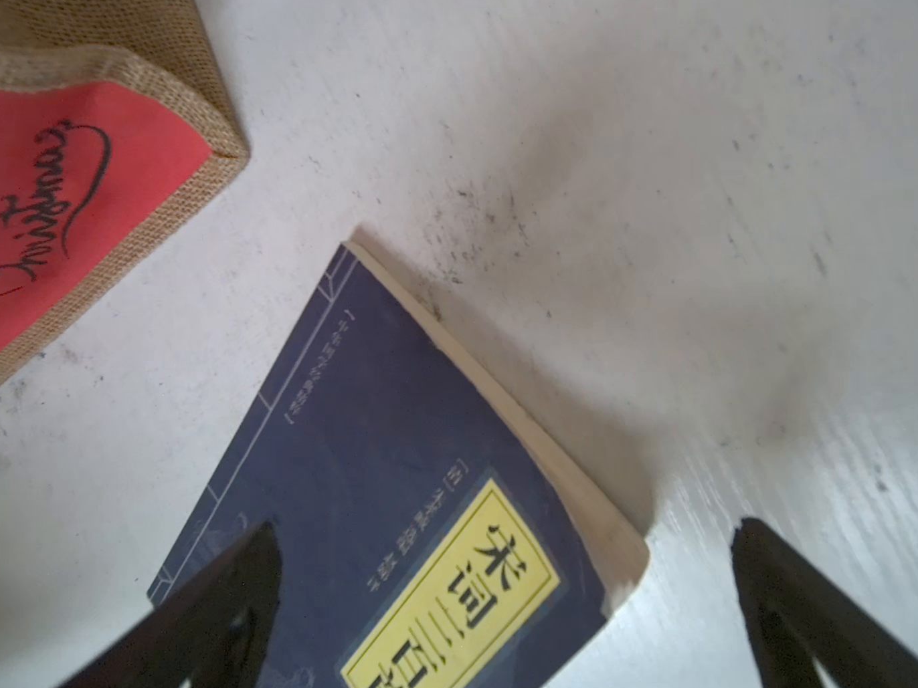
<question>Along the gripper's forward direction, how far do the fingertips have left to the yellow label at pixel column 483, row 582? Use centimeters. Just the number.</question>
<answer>3.0</answer>
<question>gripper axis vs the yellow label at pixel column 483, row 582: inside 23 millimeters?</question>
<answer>Nope.</answer>
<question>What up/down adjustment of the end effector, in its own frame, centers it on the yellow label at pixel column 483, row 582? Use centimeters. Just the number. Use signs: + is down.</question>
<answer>5.6</answer>
